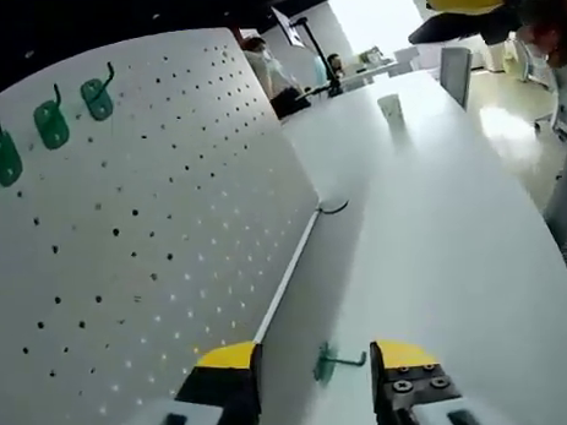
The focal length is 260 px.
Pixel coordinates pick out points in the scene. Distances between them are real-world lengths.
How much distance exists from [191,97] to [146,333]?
0.25 m

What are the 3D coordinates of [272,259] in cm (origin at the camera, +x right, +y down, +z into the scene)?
(-1.5, 6.2, 34.3)

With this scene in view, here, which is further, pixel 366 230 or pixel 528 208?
pixel 366 230

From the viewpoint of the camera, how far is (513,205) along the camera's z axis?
237 millimetres

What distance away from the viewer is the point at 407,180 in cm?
41.5

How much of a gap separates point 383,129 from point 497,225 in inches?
20.88

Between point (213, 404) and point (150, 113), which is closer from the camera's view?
point (213, 404)

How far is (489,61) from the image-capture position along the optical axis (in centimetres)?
328.4

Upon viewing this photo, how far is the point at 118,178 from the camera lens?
7.43 inches

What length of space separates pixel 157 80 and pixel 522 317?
1.395 ft

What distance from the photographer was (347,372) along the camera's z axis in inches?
7.94

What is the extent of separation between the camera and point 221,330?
0.813 ft

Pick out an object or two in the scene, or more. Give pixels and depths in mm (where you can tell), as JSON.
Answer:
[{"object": "small green hook", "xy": [330, 363], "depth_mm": 216}, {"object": "white perforated mounting plate", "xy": [137, 254], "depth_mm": 194}, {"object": "thin cable", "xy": [332, 211]}, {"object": "small white cup", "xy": [390, 108], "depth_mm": 672}]

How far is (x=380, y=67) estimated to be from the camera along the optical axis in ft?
9.53

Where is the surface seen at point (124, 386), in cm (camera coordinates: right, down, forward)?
(-13.6, 13.6, 14.5)

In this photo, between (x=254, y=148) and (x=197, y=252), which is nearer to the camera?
(x=197, y=252)

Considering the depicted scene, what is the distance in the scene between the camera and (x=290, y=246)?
15.25 inches

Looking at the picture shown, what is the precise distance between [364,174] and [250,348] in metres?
0.47
